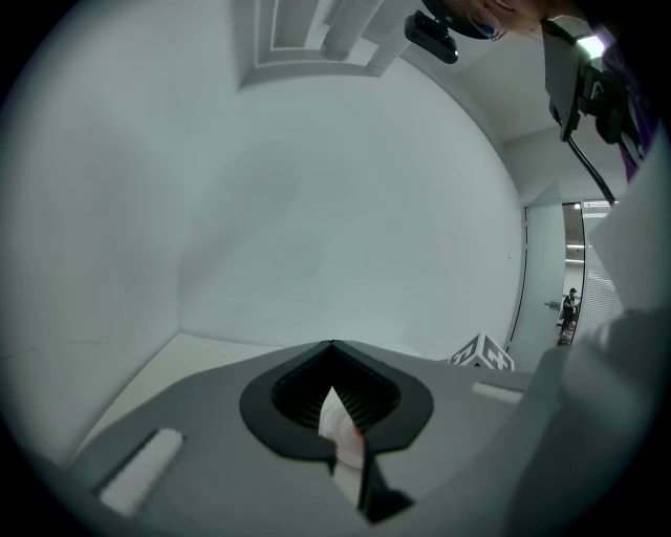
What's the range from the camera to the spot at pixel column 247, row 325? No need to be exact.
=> roughly 0.40 m
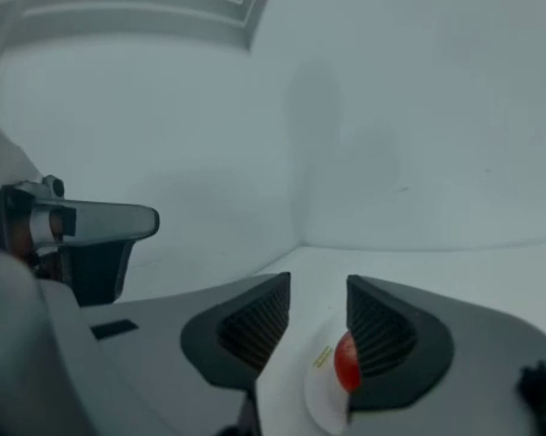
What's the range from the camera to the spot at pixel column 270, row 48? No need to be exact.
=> roughly 0.49 m
